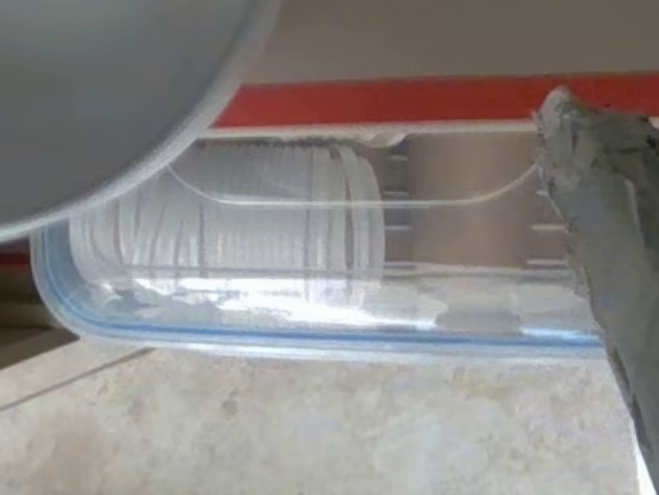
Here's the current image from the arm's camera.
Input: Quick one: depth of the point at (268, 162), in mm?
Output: 404
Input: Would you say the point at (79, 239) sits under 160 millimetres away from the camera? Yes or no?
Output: No
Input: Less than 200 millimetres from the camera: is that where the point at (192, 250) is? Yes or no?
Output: No
